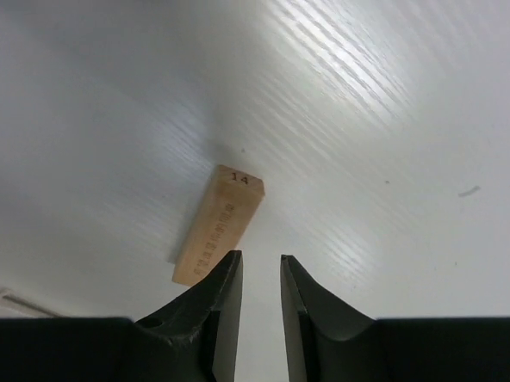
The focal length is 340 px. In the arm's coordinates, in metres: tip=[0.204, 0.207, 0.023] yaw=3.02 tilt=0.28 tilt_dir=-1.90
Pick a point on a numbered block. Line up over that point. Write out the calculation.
Numbered block: at (217, 225)
Spot straight below the gripper: (255, 222)
Offset right in the image: about -0.019 m
Offset up in the image: about -0.001 m
Image right, in the arm's axes = (cos(yaw), sin(yaw)) = (cos(3.02), sin(3.02)) = (-0.993, 0.121)
Image up, in the arm's axes = (-sin(yaw), cos(yaw)) = (-0.121, -0.993)
Move = offset right * image right + offset up * image up = -0.019 * (-0.993, 0.121) + (-0.001) * (-0.121, -0.993) = (0.019, -0.001) m
Goal = tip + move = (0.204, 0.207) + (0.019, -0.001) = (0.223, 0.206) m
Distance to move = sqrt(0.019^2 + (-0.001)^2) = 0.019 m
Lined up before moving (within 0.02 m)? 0.019 < 0.02, so yes
